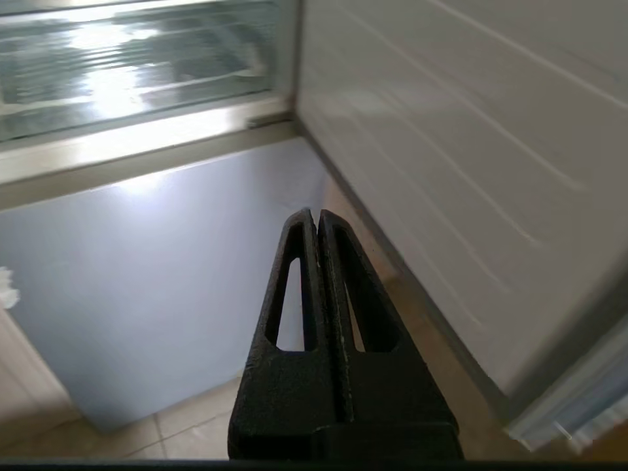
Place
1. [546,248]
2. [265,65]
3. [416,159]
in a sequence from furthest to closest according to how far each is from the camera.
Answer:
[265,65], [416,159], [546,248]

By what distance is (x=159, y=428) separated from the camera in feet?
3.63

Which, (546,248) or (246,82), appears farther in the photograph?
(246,82)

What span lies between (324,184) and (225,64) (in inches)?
11.37

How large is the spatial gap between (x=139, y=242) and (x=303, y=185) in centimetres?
31.8

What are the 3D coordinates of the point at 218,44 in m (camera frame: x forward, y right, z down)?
(0.652, -0.151, -0.301)

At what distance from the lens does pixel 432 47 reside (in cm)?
38.2

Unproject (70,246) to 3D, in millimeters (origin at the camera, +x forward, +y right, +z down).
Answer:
(643, -387, 17)

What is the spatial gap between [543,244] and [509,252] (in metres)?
0.03

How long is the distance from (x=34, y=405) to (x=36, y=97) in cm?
78.8

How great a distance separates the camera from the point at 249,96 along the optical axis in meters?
0.72

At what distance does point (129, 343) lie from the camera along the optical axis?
34.13 inches

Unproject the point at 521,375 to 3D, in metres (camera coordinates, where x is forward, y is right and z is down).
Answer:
(0.368, 0.174, 0.117)

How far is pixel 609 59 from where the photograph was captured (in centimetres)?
25.3

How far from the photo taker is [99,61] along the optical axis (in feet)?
1.90

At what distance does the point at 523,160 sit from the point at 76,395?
3.244ft

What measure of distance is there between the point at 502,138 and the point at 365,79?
0.668 ft

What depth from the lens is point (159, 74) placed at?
24.91 inches

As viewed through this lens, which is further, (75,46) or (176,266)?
(176,266)

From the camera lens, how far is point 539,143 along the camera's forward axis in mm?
305

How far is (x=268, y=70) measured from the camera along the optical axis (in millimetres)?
714

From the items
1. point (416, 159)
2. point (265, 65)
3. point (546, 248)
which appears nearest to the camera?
point (546, 248)

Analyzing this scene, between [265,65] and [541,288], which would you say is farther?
[265,65]
